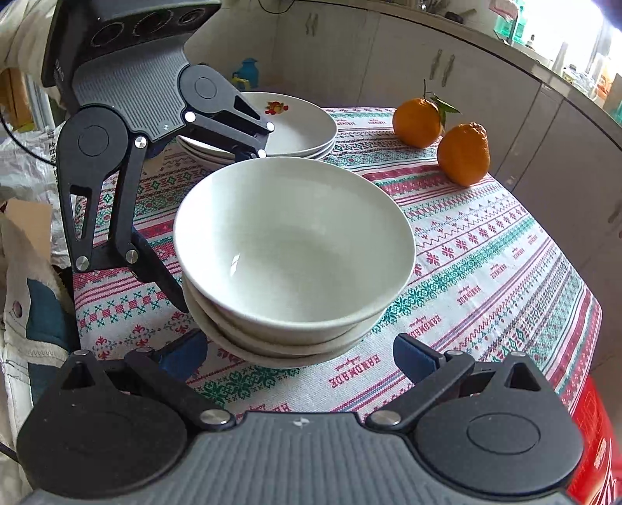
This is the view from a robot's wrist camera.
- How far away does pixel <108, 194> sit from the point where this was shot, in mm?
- 245 millimetres.
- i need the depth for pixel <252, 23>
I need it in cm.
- 128.7 centimetres.
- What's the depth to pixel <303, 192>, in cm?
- 15.7 centimetres.
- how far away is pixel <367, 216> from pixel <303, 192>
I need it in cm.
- 3.7 centimetres.
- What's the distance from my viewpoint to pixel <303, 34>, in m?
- 1.261 metres.
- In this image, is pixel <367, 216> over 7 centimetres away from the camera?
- Yes.
